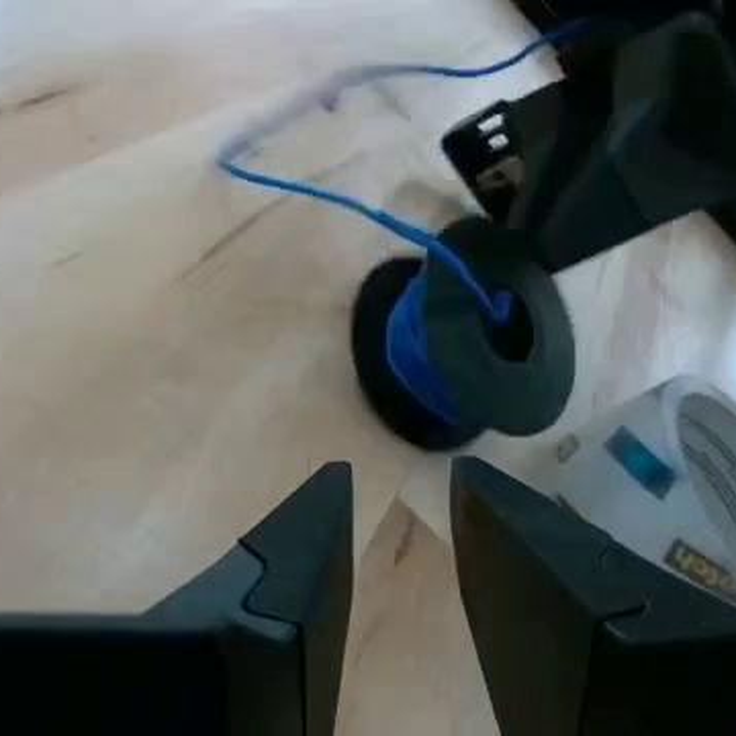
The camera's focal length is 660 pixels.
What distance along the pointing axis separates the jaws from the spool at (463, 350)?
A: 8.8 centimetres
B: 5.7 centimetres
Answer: A
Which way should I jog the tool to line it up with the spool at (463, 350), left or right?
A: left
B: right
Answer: B
